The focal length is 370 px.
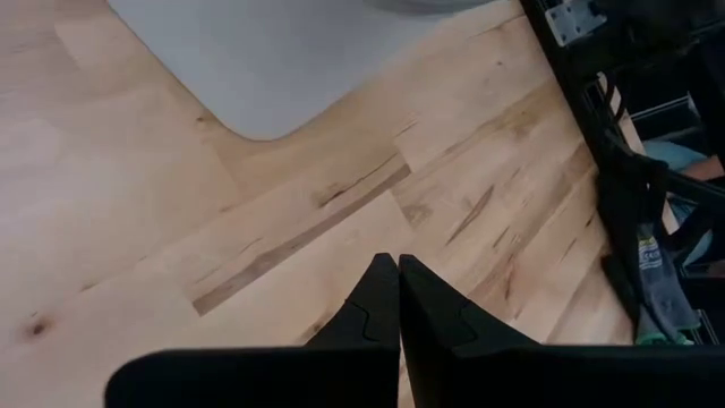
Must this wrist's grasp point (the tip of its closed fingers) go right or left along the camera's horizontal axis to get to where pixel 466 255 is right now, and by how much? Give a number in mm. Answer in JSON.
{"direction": "right", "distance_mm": 81}

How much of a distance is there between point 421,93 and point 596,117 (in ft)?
1.01

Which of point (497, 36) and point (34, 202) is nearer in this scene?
point (34, 202)

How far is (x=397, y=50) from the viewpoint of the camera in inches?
13.21

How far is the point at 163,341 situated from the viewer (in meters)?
0.19

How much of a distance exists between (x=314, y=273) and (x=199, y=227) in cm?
7.9

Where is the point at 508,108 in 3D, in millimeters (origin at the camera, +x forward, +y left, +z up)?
(417, -163, 113)

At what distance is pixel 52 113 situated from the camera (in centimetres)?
18.6

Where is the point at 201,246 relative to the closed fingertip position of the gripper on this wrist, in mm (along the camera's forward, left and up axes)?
(103, 106, -4)

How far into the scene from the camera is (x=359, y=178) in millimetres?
284

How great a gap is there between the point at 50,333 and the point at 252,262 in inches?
3.91

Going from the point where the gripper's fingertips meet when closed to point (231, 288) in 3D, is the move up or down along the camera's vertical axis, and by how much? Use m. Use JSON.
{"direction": "down", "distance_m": 0.029}

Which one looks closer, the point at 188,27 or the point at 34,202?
the point at 34,202

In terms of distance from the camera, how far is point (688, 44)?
387 mm

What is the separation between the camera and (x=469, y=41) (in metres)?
0.40

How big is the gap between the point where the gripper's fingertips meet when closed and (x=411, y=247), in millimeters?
193

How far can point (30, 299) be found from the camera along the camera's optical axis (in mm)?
168

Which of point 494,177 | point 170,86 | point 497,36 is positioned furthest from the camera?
point 497,36

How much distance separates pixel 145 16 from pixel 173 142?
0.263 feet

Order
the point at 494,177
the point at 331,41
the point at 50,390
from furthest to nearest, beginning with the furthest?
the point at 494,177 > the point at 331,41 > the point at 50,390

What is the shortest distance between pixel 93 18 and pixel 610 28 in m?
0.53

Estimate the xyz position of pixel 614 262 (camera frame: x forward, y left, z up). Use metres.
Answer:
(0.468, -0.321, -0.070)

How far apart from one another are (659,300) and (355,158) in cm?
46.6

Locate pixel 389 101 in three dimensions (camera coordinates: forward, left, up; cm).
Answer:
(31.8, -2.1, 9.2)

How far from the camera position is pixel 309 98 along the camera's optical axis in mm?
273

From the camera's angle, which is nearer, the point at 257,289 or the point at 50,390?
the point at 50,390

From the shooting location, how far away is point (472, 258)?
1.105 ft
